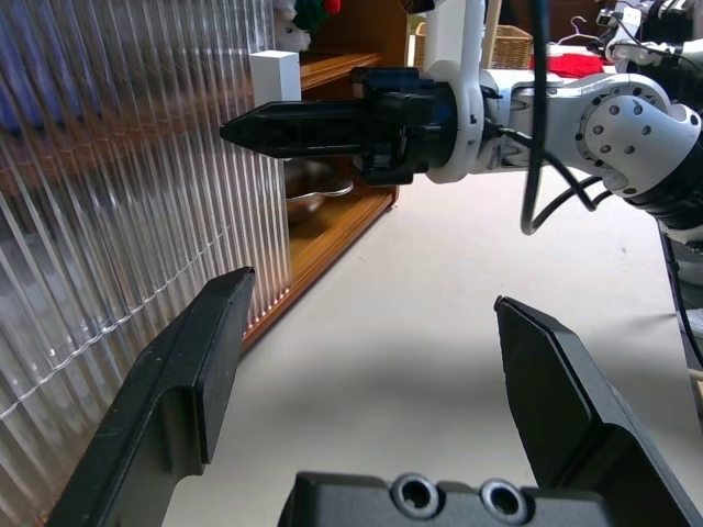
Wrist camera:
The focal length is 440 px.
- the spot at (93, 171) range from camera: 15.8 cm
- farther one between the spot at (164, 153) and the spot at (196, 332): The spot at (164, 153)
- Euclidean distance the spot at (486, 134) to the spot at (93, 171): 18.3 cm
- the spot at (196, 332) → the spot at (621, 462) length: 7.3 cm
